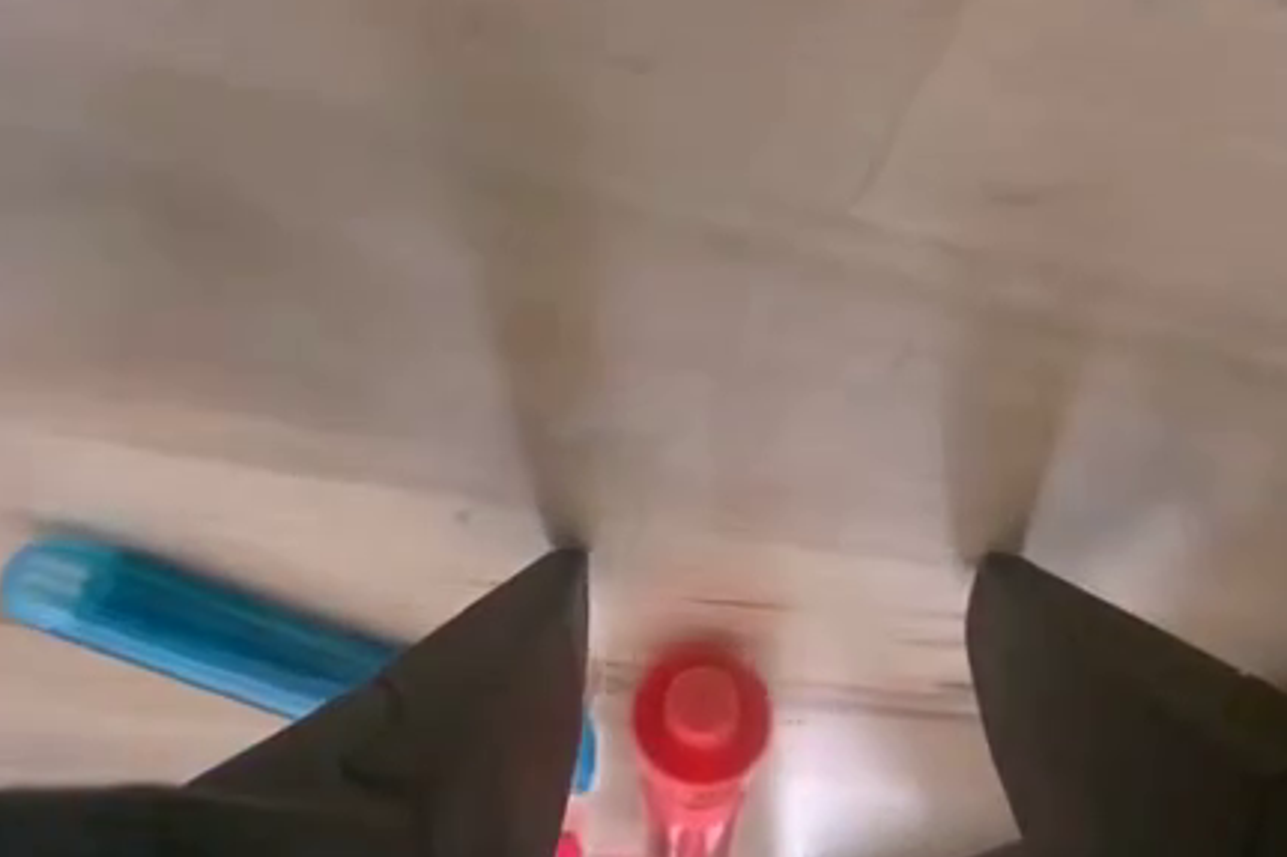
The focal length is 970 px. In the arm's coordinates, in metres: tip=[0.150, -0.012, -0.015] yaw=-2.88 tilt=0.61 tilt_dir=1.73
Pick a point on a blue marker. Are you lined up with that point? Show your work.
Blue marker: at (195, 625)
Where the gripper would land if lowered vertically: (787, 591)
Error right in the picture ≈ -0.069 m
Error up in the picture ≈ -0.006 m
Picture right, in the arm's axes = (cos(yaw), sin(yaw)) = (cos(-2.88), sin(-2.88)) = (-0.966, -0.259)
Picture up, in the arm's axes = (-sin(yaw), cos(yaw)) = (0.259, -0.966)
Move = error right · picture right + error up · picture up = -0.069 · (-0.966, -0.259) + (-0.006) · (0.259, -0.966) = (0.065, 0.024) m
New position = tip + move = (0.150, -0.012) + (0.065, 0.024) = (0.215, 0.012) m
Length of the move = √(0.065² + 0.024²) = 0.069 m
Lined up (within 0.02 m)? 0.069 ≥ 0.02, so no
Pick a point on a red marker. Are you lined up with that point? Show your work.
Red marker: at (697, 777)
Where the gripper would land if lowered vertically: (787, 591)
Error right in the picture ≈ -0.009 m
Error up in the picture ≈ -0.026 m
Picture right, in the arm's axes = (cos(yaw), sin(yaw)) = (cos(-2.88), sin(-2.88)) = (-0.966, -0.259)
Picture up, in the arm's axes = (-sin(yaw), cos(yaw)) = (0.259, -0.966)
Move = error right · picture right + error up · picture up = -0.009 · (-0.966, -0.259) + (-0.026) · (0.259, -0.966) = (0.002, 0.027) m
New position = tip + move = (0.150, -0.012) + (0.002, 0.027) = (0.152, 0.015) m
Length of the move = √(0.002² + 0.027²) = 0.027 m
Lined up (within 0.02 m)? 0.027 ≥ 0.02, so no
